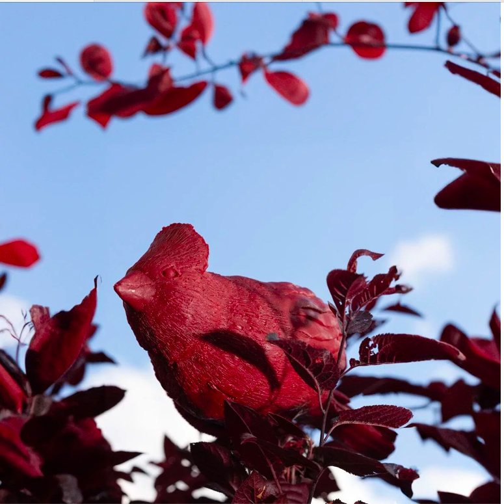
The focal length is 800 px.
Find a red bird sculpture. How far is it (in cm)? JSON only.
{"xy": [220, 329], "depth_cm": 39.3}
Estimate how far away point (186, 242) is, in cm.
41.1
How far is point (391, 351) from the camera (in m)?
0.383
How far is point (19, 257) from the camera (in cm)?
48.0
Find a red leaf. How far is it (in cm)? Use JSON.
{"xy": [58, 341], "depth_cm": 44.9}
